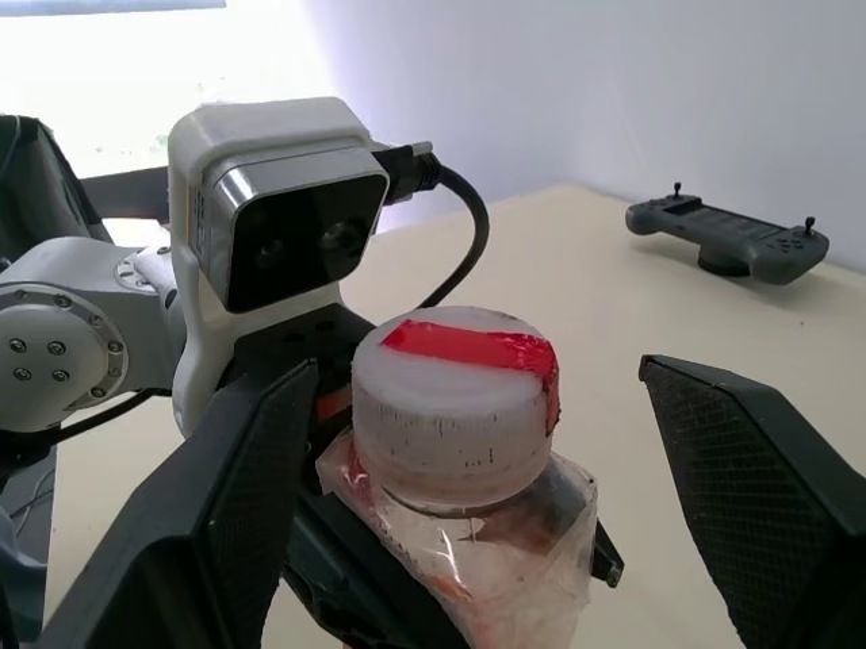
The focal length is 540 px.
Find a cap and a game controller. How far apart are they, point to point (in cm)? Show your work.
Cap: pixel (452, 398), depth: about 9.3 cm
Game controller: pixel (724, 241), depth: about 55.8 cm
Offset across the image: about 32.7 cm
Depth offset = 55.8 - 9.3 = 46.5 cm
Distance = sqrt(offset across the image^2 + depth offset^2) = sqrt(32.7^2 + 46.5^2) = 56.8 cm
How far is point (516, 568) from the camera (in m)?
0.097
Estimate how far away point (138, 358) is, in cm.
22.1
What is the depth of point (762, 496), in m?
0.068
